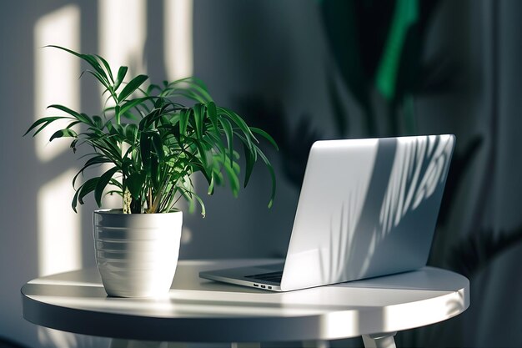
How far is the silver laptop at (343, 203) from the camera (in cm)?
196.5
